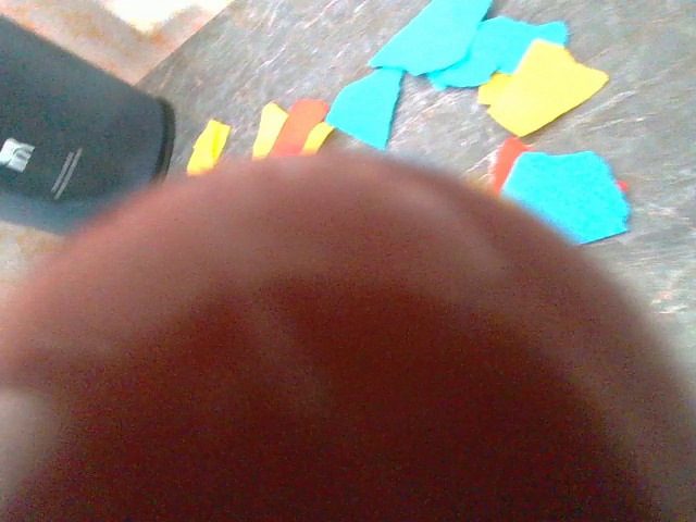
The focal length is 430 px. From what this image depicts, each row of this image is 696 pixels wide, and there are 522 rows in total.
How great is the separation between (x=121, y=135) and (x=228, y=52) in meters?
0.162

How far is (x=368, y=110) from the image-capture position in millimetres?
333

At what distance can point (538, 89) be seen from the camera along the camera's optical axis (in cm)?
24.8

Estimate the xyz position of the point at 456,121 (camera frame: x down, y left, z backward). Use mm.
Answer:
(-90, -69, -281)

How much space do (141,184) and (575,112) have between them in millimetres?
482

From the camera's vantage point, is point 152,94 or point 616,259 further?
point 152,94

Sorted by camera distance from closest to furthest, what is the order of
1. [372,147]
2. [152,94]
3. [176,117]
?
[372,147]
[176,117]
[152,94]

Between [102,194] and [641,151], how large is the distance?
20.70 inches

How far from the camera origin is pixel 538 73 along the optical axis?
250mm

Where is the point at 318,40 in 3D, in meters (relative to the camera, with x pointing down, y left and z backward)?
(-0.207, 0.033, -0.404)

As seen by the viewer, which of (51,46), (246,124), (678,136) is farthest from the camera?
(51,46)

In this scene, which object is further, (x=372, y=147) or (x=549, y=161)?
(x=372, y=147)

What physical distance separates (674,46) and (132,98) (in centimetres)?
54.8

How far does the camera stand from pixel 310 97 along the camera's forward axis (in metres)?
0.388

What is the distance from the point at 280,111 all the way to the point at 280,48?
0.276 feet

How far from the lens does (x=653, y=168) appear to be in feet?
0.666

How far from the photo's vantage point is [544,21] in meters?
0.259

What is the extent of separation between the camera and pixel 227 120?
47.3 cm

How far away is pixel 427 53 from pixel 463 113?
63 millimetres

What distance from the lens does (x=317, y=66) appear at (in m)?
0.394

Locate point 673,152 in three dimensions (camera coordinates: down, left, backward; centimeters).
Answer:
(-5.0, -15.2, -19.9)

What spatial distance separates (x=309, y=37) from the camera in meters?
0.415
